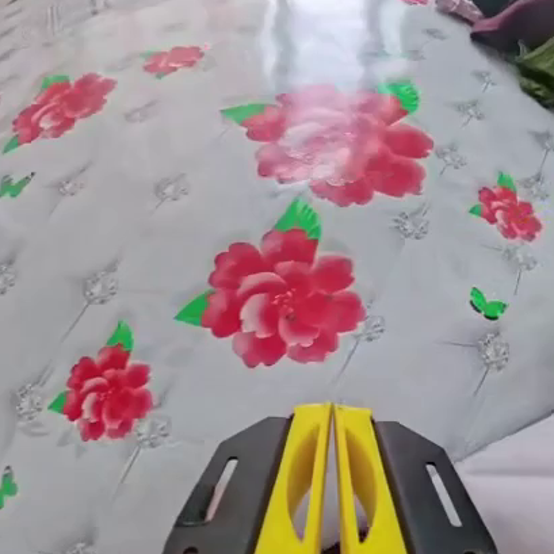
<question>Check: the spot at pixel (x=447, y=175) nearer than 31 cm to camera? Reply YES or NO.</question>
<answer>NO</answer>
<question>Check: the spot at pixel (x=283, y=165) nearer than 20 cm to camera? Reply YES or NO.</question>
<answer>NO</answer>
<question>Check: the spot at pixel (x=62, y=527) nearer than 10 cm to camera? Reply YES or NO.</question>
<answer>NO</answer>
<question>Check: the spot at pixel (x=92, y=106) nearer than 100 cm to camera? Reply YES or NO.</question>
<answer>YES</answer>
<question>Check: the spot at pixel (x=98, y=217) nearer than 20 cm to camera? Reply YES or NO.</question>
<answer>NO</answer>
<question>Check: the spot at pixel (x=103, y=244) nearer than 30 cm to camera? Reply YES or NO.</question>
<answer>NO</answer>
<question>What's the camera depth reading for the spot at pixel (x=542, y=95), in cm?</question>
<answer>52.2</answer>
<question>What is the distance between the spot at pixel (x=447, y=175) and the spot at pixel (x=62, y=527), measured point to point, in cm?</question>
<answer>52.0</answer>
